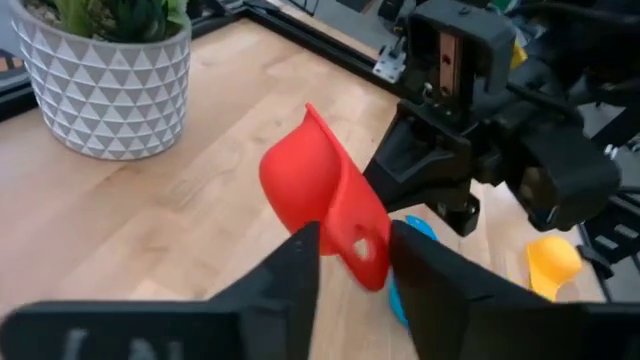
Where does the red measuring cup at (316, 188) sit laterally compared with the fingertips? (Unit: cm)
1.3cm to the left
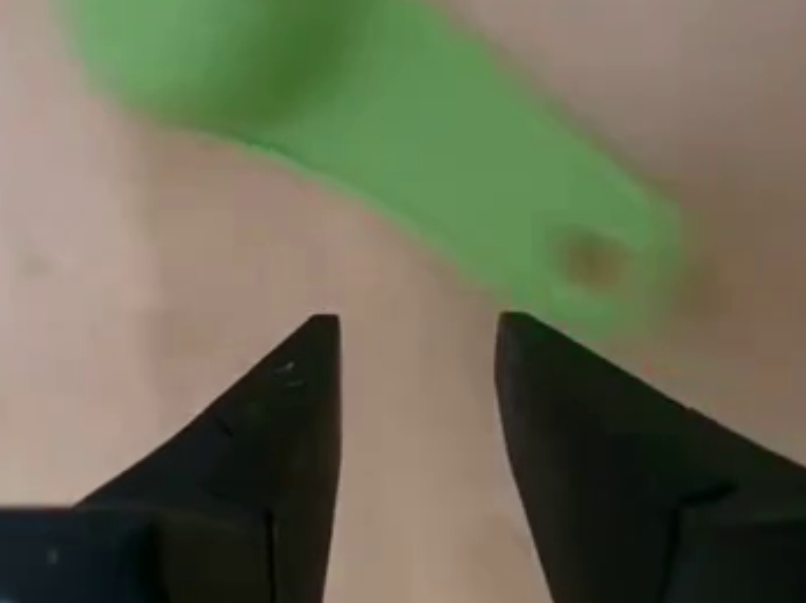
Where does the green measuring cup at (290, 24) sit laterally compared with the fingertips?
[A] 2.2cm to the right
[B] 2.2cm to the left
B
